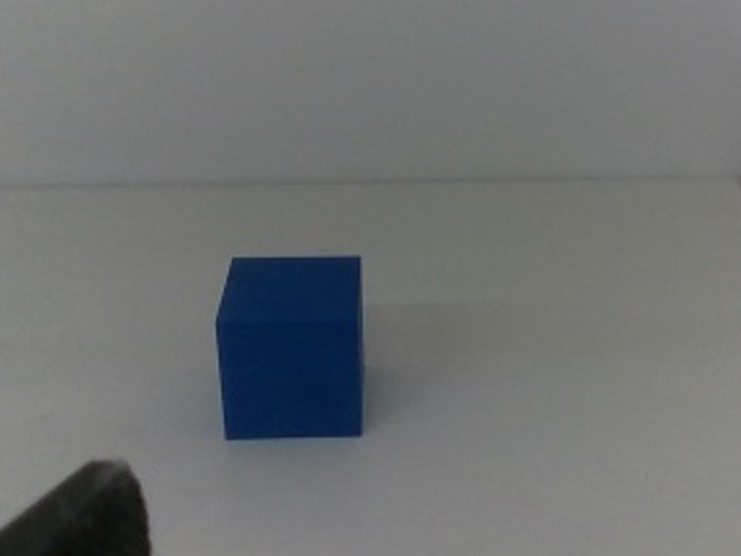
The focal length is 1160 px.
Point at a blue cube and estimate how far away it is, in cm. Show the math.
Location: (286, 315)
Endpoints: (289, 258), (289, 436)
Apparent span = 436 - 258 = 178 px
True span ≈ 6.8 cm
Depth = focal length * true span / apparent span = 1160 * 6.8 / 178 = 44.3 cm
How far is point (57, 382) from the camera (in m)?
0.46
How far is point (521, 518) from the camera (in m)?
0.39
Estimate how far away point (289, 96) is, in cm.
63.8
